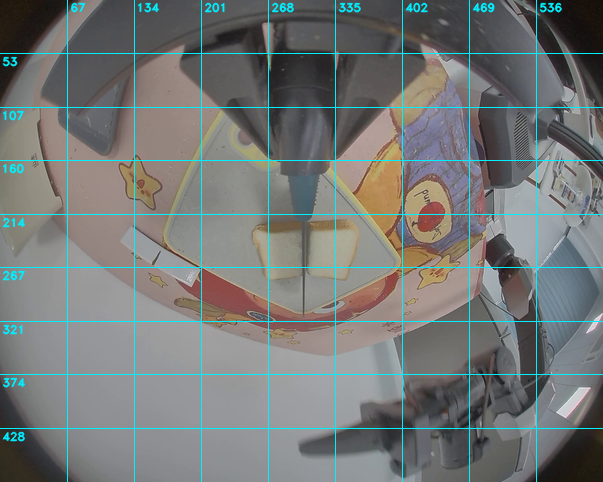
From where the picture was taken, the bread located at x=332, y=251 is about 16.9 cm away.
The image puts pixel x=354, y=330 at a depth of 37.9 cm.
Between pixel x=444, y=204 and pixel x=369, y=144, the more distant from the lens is pixel x=444, y=204.
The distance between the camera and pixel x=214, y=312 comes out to 31.3 cm.
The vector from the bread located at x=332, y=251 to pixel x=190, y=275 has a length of 19.3 cm.
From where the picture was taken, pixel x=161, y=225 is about 16.2 cm away.
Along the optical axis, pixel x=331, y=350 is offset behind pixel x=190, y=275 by 32.6 cm.
